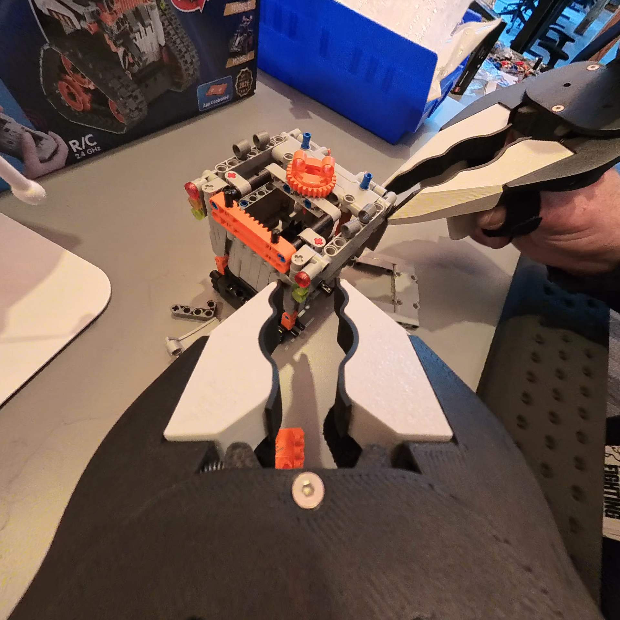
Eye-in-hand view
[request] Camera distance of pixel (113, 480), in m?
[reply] 0.054 m
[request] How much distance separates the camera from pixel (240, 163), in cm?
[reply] 15.4 cm
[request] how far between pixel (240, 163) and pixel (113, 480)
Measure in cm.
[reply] 15.8 cm
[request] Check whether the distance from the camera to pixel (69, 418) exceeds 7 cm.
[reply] Yep
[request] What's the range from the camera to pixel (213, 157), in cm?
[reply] 28.8 cm
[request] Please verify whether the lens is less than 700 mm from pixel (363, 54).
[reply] Yep
